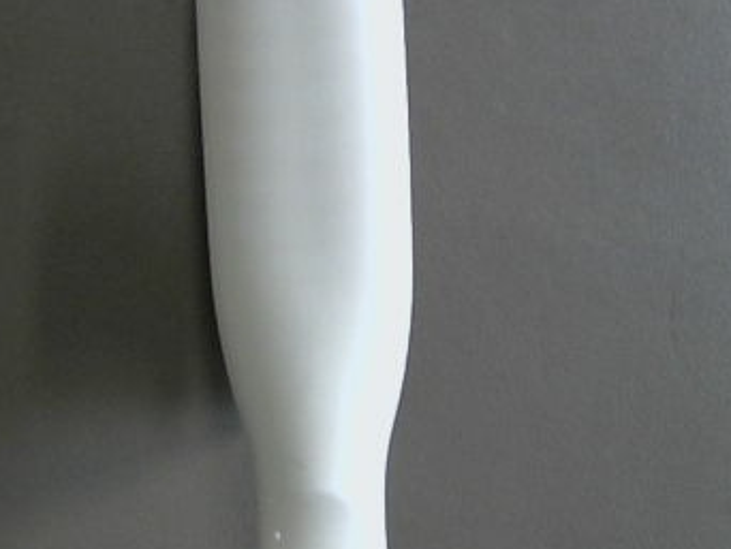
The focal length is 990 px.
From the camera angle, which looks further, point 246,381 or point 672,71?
point 672,71

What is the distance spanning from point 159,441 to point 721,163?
0.15 m

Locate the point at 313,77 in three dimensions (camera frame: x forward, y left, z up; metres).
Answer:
(0.193, 0.010, 0.039)

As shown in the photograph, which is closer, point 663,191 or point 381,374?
point 381,374

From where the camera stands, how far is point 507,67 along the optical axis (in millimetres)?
241

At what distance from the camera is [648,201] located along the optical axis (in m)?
0.24

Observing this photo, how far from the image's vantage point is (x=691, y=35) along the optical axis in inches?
9.47

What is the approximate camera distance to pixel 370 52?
0.20 meters

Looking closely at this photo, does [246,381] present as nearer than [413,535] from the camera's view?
Yes

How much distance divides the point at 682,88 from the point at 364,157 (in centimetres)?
9.2

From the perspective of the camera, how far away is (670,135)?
0.794ft

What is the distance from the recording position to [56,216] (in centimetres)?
24.4

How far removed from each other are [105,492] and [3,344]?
0.04m

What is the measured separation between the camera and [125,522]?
24.8 cm

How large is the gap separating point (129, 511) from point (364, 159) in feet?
0.37

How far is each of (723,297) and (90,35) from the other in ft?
0.55

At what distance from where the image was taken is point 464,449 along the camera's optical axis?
0.25 meters

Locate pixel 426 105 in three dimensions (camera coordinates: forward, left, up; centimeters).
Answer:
(24.2, -1.5, 4.2)

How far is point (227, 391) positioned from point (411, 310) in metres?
0.05

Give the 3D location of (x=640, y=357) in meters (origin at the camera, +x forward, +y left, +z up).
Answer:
(0.245, -0.066, -0.020)

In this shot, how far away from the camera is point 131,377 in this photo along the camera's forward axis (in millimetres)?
246
